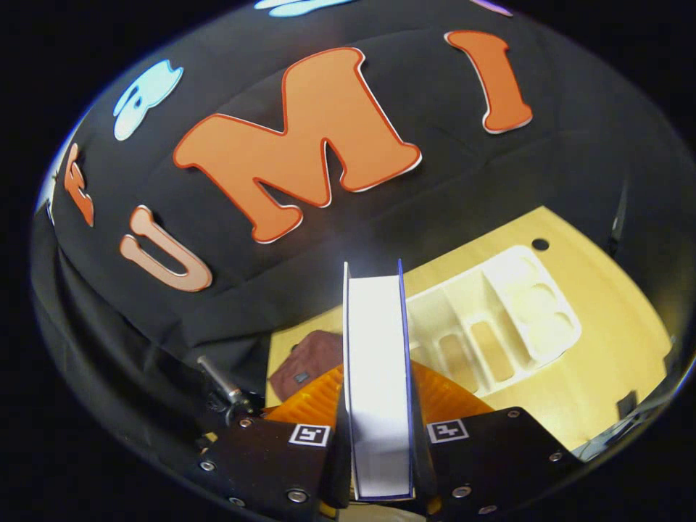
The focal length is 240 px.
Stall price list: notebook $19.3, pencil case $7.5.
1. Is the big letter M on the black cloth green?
No, it is orange.
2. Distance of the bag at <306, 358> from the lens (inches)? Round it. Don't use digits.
Twenty-four inches.
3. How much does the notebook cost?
The notebook costs $19.3.
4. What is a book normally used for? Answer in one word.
Reading
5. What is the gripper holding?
The gripper is holding a thick book with its page edges facing the camera.
